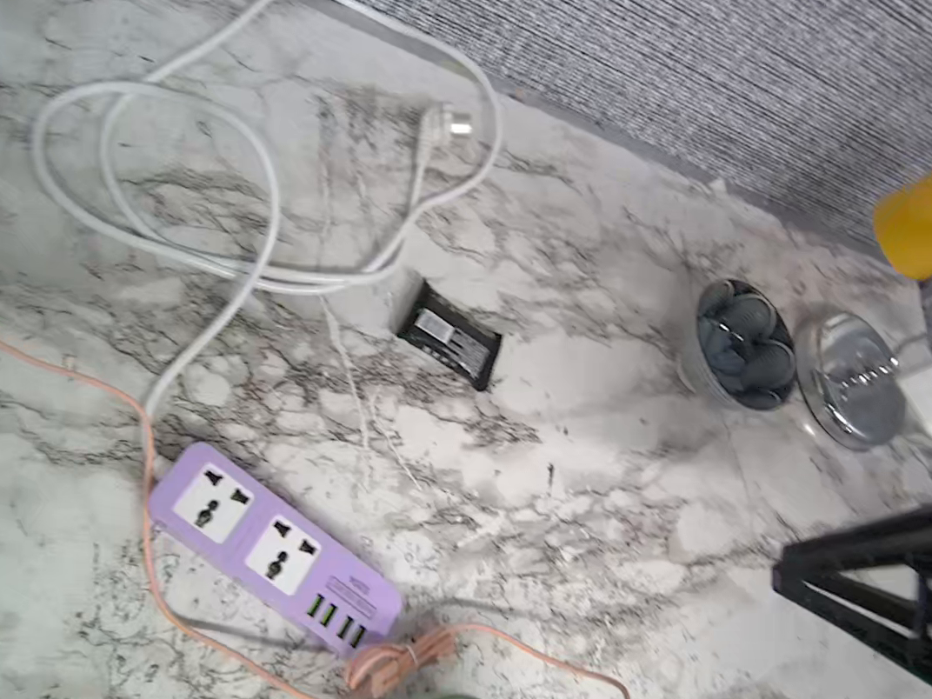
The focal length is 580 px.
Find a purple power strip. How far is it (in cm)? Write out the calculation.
Pixel: (215, 507)
Endpoints: (168, 473), (387, 636)
Apparent size = √((387 - 168)² + (636 - 473)²) = 273 px
Actual size ≈ 15.4 cm
Distance from the camera = focal length × actual size / apparent size = 580 × 15.4 / 273 = 32.7 cm
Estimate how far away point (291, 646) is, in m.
0.356
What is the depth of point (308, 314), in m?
0.416
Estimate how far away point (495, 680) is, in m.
0.397
